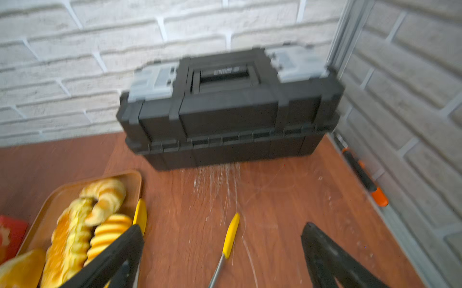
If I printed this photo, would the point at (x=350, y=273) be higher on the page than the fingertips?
No
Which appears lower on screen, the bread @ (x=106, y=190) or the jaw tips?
The jaw tips
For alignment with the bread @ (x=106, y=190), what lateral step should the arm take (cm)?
Left by 24.1 cm
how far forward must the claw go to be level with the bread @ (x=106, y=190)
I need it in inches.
Approximately 7.5 in
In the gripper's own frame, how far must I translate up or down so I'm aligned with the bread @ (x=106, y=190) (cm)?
Down by 14.4 cm
